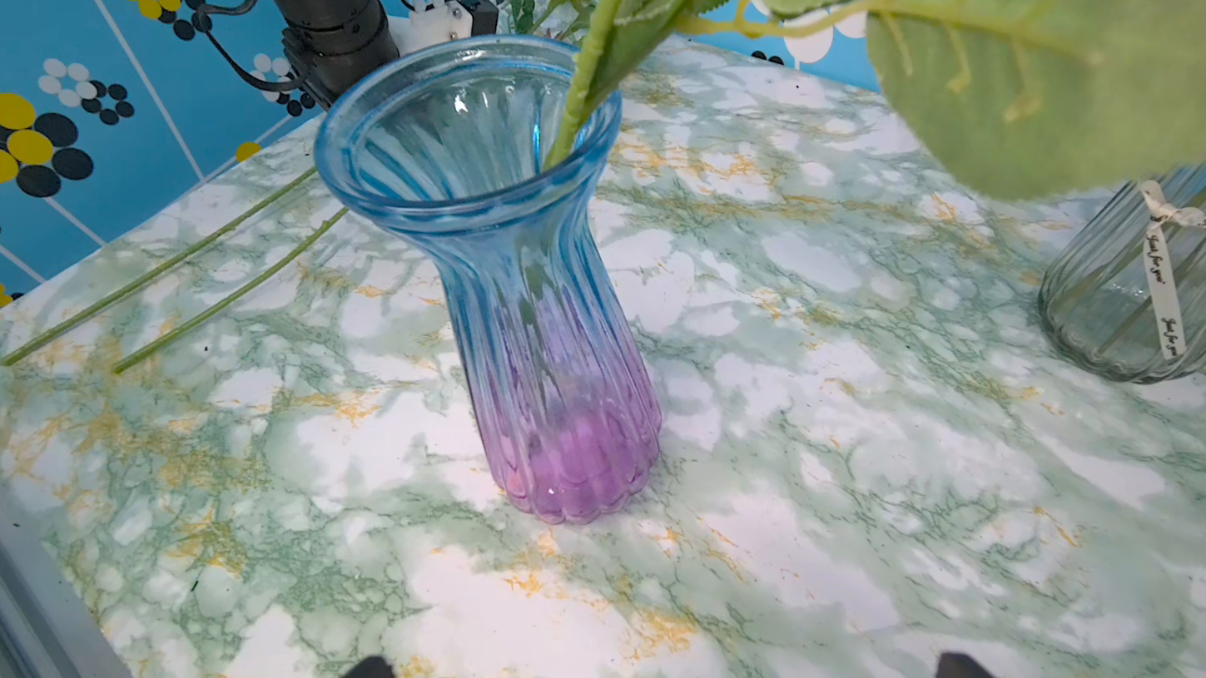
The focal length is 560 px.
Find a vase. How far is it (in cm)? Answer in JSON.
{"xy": [432, 145], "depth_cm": 22.1}
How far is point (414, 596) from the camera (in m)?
0.32
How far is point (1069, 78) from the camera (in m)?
0.07
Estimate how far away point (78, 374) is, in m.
0.42
